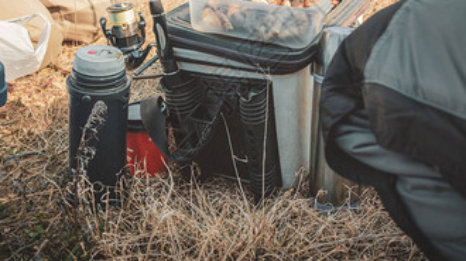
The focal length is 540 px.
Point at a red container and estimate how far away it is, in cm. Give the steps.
Position in the image: (141, 147)
Edge pixels: (129, 105), (150, 175)
Size in pixels = √((150 - 129)² + (175 - 105)²) = 73 px
Actual size ≈ 14.1 cm
Depth = focal length × actual size / size in pixels = 540 × 14.1 / 73 = 104.3 cm
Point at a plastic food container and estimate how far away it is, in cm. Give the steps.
Position in the image: (257, 13)
Edge pixels: (189, 3), (322, 19)
Size in pixels = √((322 - 189)² + (19 - 3)²) = 134 px
Actual size ≈ 21.9 cm
Depth = focal length × actual size / size in pixels = 540 × 21.9 / 134 = 88.3 cm
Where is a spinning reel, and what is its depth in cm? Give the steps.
Position in the image: (126, 33)
Edge pixels: (113, 4), (140, 64)
Size in pixels = √((140 - 113)² + (64 - 4)²) = 66 px
Actual size ≈ 12.4 cm
Depth = focal length × actual size / size in pixels = 540 × 12.4 / 66 = 101.5 cm
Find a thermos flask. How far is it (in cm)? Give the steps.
Position in the image: (103, 126)
Edge pixels: (98, 44), (102, 185)
Size in pixels = √((102 - 98)² + (185 - 44)²) = 141 px
Actual size ≈ 23.1 cm
Depth = focal length × actual size / size in pixels = 540 × 23.1 / 141 = 88.5 cm
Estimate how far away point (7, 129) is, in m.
1.202
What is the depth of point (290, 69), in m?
0.856
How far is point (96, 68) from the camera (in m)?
0.858
